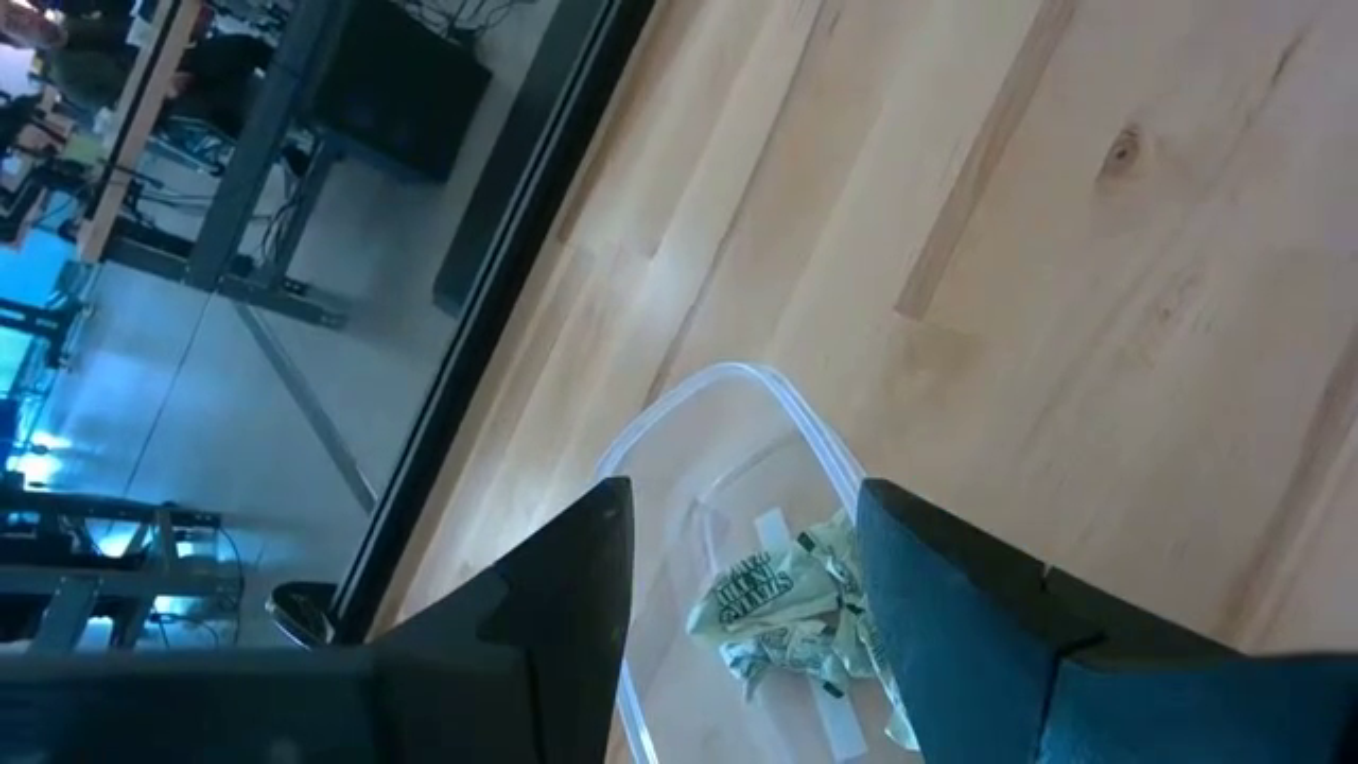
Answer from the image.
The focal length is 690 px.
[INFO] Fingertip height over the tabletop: 12.0 centimetres.
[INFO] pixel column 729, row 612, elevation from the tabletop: 1.7 centimetres.
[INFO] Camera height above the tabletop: 21.0 centimetres.
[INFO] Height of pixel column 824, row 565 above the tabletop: 2.0 centimetres.
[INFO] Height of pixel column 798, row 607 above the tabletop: 1.6 centimetres.
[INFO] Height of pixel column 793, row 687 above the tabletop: 0.0 centimetres.
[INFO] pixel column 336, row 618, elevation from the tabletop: 2.1 centimetres.
